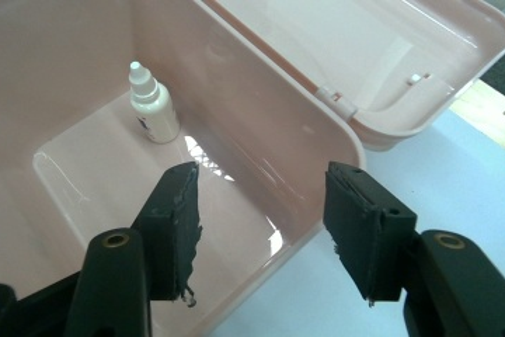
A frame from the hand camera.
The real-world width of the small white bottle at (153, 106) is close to 3 centimetres.
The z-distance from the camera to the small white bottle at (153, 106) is 23 centimetres.
